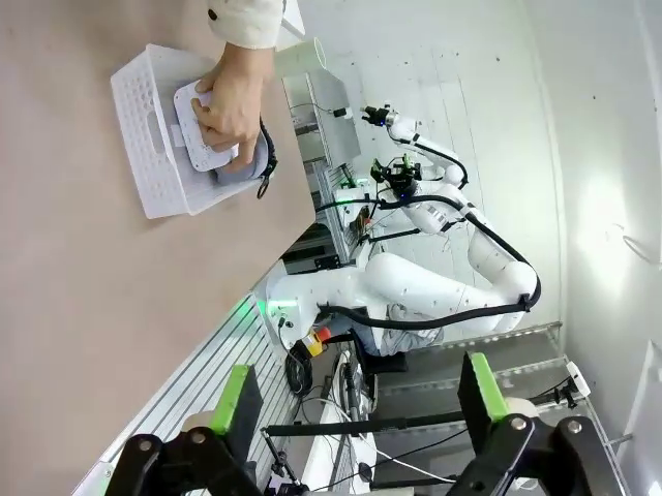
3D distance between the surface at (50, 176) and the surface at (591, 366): 162.0 inches
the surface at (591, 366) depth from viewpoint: 121.0 inches
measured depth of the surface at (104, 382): 12.6 inches
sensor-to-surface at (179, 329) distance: 18.1 inches
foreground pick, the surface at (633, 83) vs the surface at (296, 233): the surface at (296, 233)
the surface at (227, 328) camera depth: 32.5 inches
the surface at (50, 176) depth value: 11.2 inches
